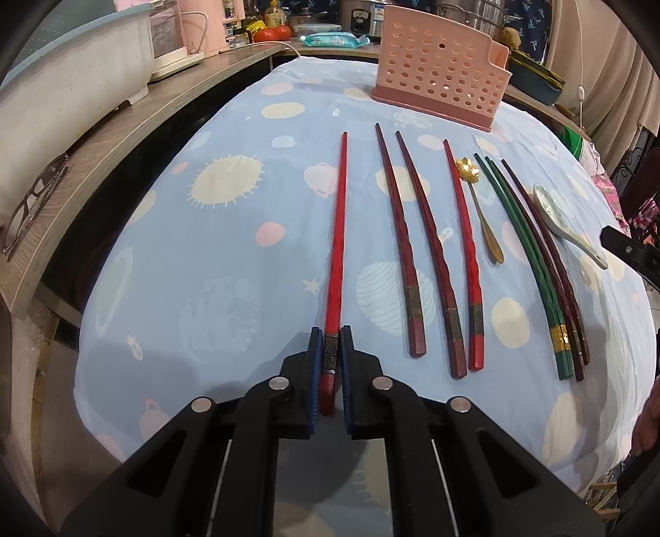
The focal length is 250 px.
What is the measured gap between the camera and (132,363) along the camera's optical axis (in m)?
0.111

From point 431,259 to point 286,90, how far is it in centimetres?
31.6

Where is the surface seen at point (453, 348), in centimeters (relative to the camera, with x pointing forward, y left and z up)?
(12.2, -6.7, -4.4)

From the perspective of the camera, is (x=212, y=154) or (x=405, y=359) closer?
(x=405, y=359)

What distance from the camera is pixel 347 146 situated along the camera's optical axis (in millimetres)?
218

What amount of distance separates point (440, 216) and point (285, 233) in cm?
11.4

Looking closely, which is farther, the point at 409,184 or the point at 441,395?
the point at 409,184

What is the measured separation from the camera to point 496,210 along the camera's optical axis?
0.187 metres

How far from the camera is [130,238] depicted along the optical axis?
16.0 centimetres

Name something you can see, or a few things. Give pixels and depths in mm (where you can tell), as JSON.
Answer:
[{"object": "pink perforated utensil holder", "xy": [437, 78], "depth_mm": 241}, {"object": "wooden counter", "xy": [103, 140]}, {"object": "white ceramic spoon", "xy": [552, 216]}, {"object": "gold flower spoon", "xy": [480, 210], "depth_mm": 184}]

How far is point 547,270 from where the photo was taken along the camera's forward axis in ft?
0.497

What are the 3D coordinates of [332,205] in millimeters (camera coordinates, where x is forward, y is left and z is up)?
(175, -1, 44)

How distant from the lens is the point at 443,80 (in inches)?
9.49

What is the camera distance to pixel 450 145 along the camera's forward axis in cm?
23.7

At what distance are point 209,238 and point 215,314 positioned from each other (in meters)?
0.056

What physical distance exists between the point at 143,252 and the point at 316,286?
5.32 inches

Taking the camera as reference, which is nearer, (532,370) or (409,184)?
(532,370)

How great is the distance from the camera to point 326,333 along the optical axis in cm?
12.7
